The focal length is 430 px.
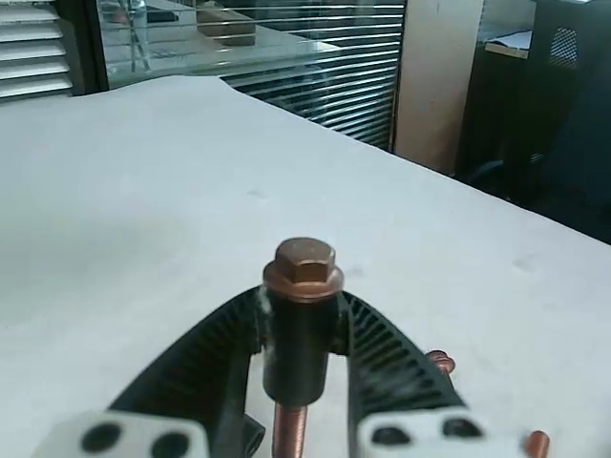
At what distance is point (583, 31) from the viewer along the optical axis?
0.47 metres

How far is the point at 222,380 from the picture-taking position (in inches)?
3.57

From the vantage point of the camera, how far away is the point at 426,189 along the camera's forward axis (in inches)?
18.09

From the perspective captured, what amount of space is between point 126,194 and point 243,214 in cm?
11.3

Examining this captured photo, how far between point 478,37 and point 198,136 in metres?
1.32

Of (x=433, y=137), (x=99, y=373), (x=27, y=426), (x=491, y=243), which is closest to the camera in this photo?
(x=27, y=426)

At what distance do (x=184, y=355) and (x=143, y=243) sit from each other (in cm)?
26.7

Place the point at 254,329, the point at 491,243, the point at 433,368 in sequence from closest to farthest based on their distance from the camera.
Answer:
1. the point at 433,368
2. the point at 254,329
3. the point at 491,243

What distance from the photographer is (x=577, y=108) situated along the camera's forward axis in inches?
17.90

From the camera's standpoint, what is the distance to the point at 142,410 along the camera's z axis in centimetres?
8.0

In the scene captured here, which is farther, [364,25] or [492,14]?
[492,14]

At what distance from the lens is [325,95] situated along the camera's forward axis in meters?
1.07

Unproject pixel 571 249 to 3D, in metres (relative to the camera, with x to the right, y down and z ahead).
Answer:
(0.231, 0.018, 0.388)

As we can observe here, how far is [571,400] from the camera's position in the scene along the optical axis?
0.25 metres

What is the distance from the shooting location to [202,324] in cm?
11.0

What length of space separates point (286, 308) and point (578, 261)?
351 mm

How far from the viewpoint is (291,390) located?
12.4cm

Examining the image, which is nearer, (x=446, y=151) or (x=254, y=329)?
(x=254, y=329)

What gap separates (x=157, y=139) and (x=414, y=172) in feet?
0.99

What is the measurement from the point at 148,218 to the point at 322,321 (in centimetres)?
29.6

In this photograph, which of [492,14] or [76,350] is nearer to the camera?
[76,350]

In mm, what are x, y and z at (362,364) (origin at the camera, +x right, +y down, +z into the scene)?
(11, 30, 96)

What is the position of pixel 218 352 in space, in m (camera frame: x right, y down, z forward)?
(-0.022, 0.028, 0.099)
